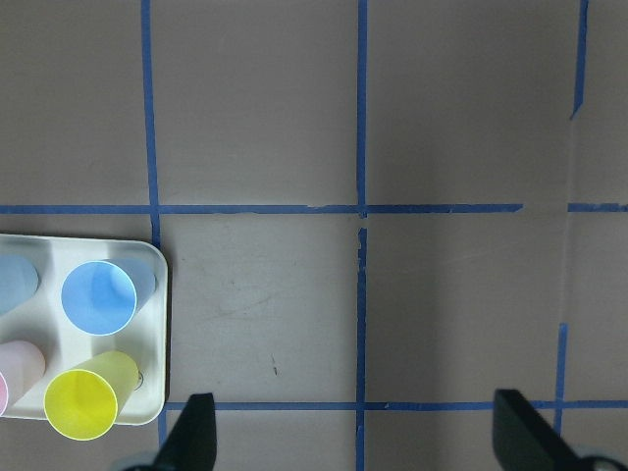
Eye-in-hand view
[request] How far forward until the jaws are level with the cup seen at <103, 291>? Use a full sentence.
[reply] Moving straight along its axis, the tool tip reaches the level of the cup seen at <103, 291> after 340mm.
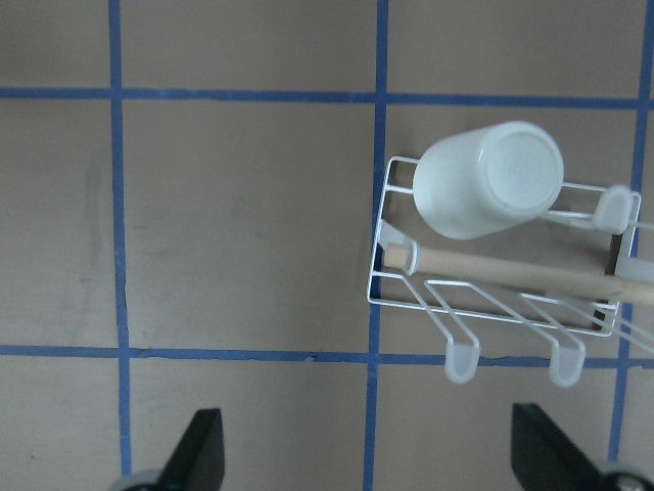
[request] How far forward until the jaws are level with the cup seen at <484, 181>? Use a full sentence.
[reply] Moving straight along its axis, the tool tip reaches the level of the cup seen at <484, 181> after 119mm.
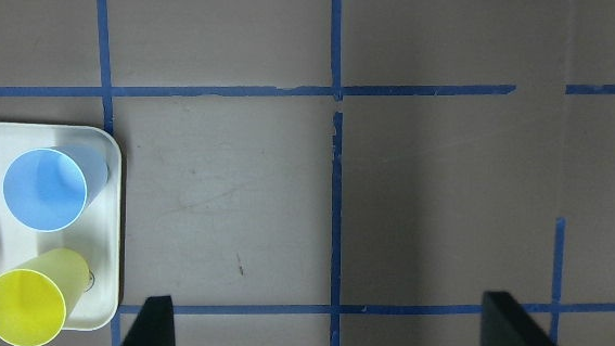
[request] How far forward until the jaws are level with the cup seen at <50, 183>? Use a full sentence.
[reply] Moving straight along its axis, the tool tip reaches the level of the cup seen at <50, 183> after 337mm.
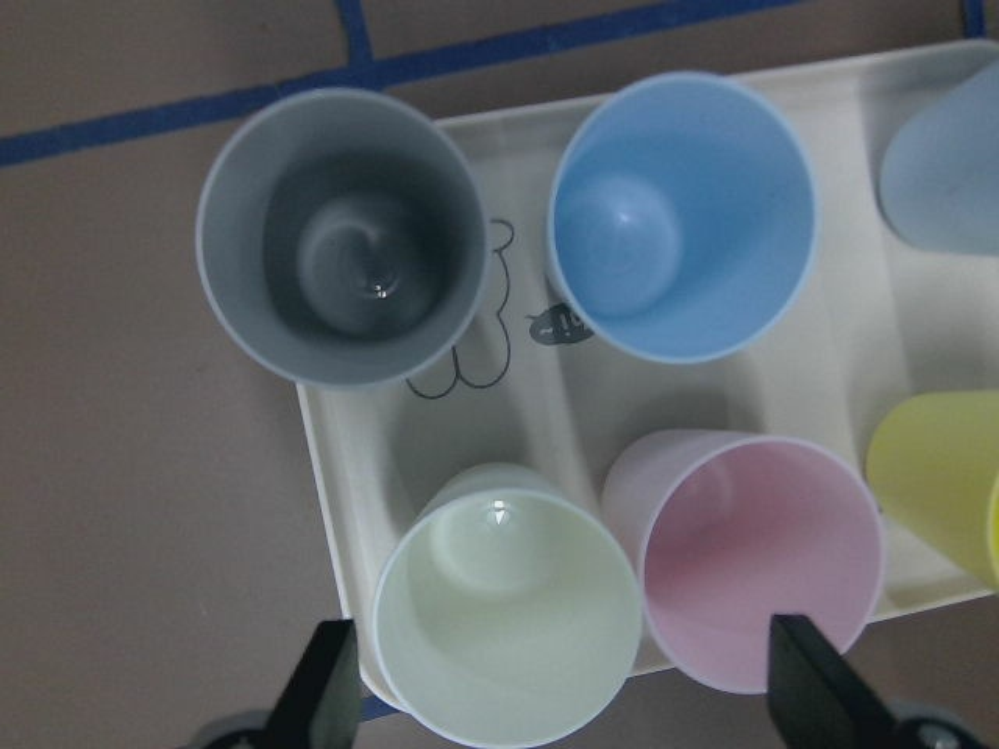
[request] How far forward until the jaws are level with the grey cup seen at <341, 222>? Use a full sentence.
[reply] Moving straight along its axis, the tool tip reaches the level of the grey cup seen at <341, 222> after 114mm.
